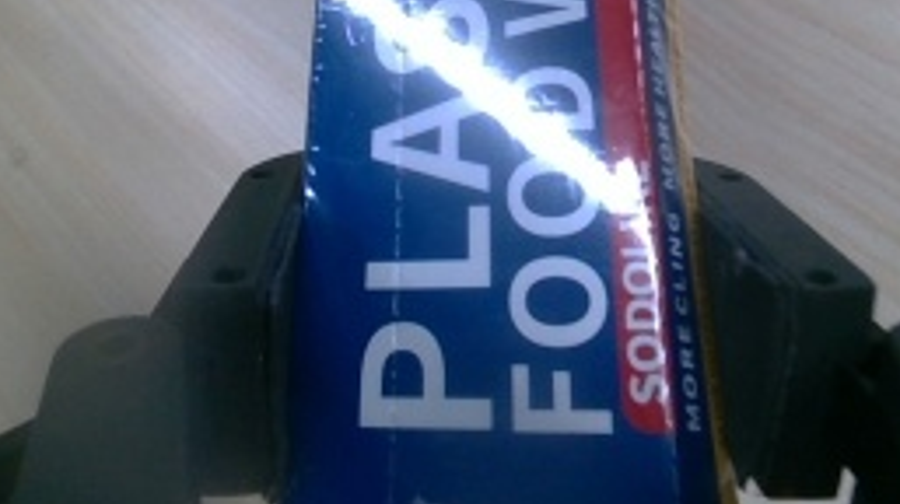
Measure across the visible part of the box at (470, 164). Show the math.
Physical size: about 3.6 cm
Edge pixels: (309, 164), (684, 164)
Size in pixels = 684 - 309 = 375 px
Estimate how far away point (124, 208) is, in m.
0.219
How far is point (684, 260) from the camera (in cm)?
6.8
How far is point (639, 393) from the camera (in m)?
0.063
